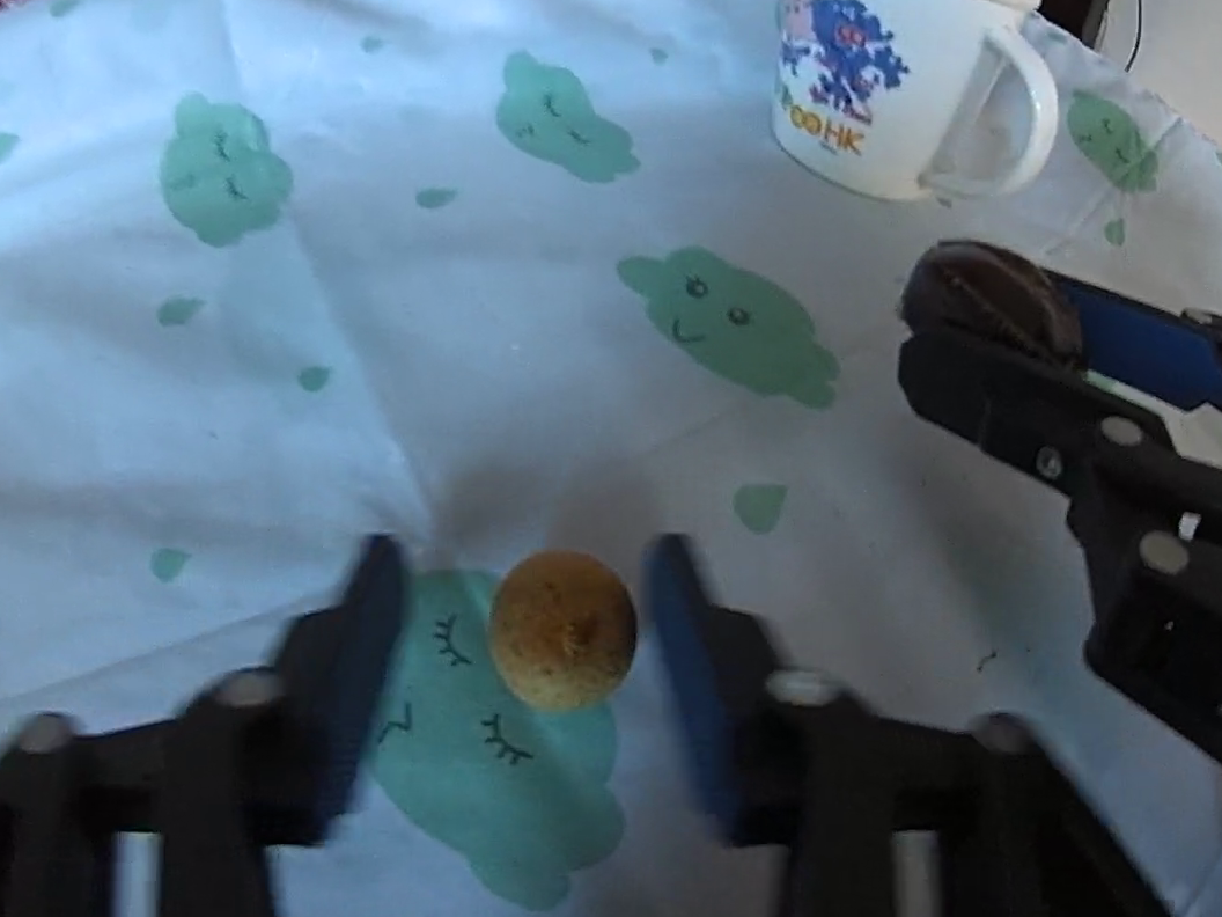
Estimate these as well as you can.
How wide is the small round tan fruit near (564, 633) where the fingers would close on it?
~0.024m.

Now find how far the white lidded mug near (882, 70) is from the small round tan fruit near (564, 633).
~0.202m.

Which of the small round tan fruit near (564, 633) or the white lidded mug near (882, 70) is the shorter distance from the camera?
The small round tan fruit.

